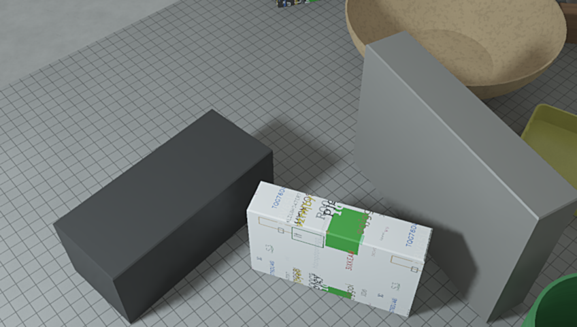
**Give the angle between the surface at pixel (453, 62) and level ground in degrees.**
0 degrees.

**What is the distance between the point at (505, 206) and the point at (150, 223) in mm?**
199 mm.

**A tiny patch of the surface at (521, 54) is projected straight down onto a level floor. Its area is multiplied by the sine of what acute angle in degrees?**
51 degrees.

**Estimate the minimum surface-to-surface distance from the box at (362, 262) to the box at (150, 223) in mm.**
19 mm.

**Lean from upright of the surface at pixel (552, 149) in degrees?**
90 degrees.

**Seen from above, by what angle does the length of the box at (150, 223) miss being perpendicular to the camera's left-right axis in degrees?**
42 degrees.

